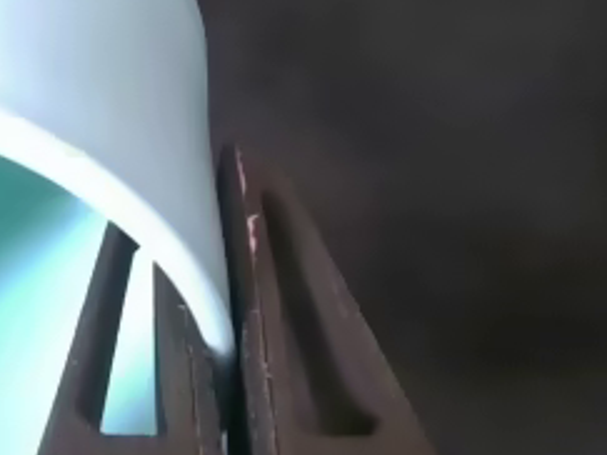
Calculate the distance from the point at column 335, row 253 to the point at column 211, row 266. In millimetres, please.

175

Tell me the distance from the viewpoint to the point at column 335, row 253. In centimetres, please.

26.2

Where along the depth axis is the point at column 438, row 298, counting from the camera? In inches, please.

10.6

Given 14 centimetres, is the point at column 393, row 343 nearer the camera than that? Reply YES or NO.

NO

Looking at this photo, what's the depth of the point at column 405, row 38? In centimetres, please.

22.7

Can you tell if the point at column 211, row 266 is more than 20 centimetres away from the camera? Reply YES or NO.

NO

